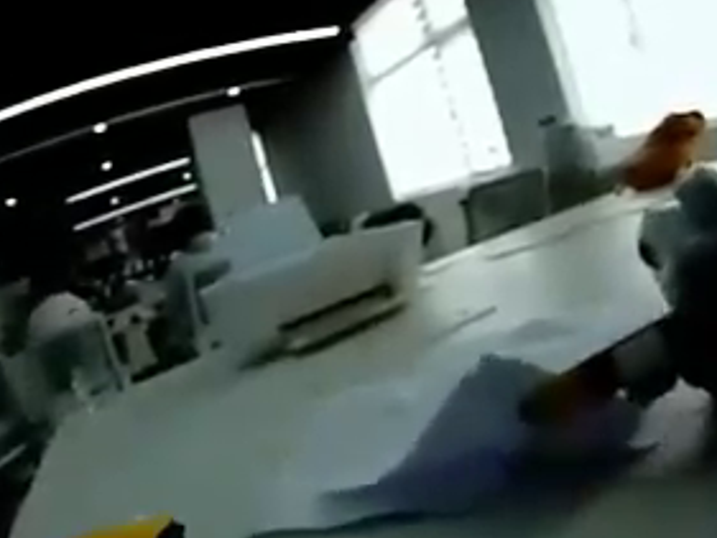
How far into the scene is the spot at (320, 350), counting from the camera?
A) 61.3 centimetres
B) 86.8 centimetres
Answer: B
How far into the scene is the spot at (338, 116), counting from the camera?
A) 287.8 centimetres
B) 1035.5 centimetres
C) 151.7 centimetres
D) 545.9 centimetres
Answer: D
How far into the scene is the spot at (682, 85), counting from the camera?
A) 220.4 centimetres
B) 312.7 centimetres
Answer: A
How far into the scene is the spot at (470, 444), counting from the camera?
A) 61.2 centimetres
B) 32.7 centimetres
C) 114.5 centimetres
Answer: B
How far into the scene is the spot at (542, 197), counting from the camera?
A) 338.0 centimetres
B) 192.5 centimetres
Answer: B
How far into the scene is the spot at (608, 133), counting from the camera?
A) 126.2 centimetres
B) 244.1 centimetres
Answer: B
